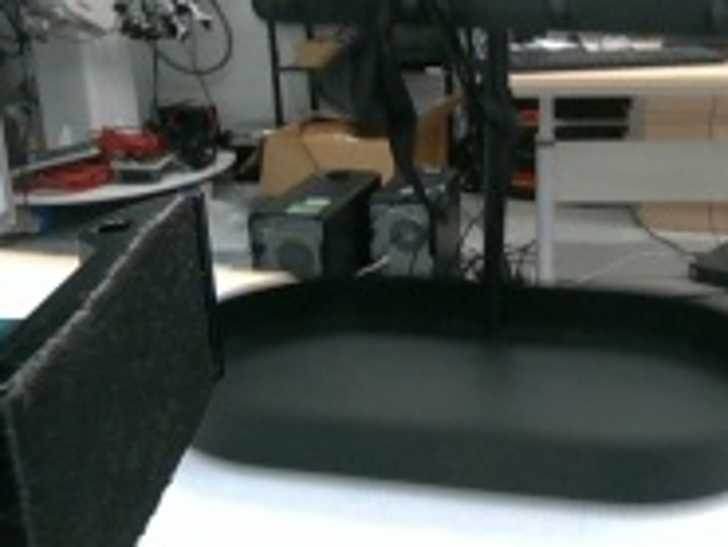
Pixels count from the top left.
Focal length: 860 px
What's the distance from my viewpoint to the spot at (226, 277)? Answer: About 0.60 m.
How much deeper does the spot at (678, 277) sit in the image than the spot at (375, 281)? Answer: About 1.79 m.
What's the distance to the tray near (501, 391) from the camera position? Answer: About 0.42 m.
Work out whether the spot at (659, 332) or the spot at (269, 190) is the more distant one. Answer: The spot at (269, 190).
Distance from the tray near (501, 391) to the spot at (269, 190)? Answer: About 2.58 m.
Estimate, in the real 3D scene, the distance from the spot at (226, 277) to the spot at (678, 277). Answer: About 1.92 m.
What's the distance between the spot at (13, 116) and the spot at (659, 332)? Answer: About 2.93 m.
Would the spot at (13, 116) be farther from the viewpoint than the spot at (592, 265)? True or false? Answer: True.
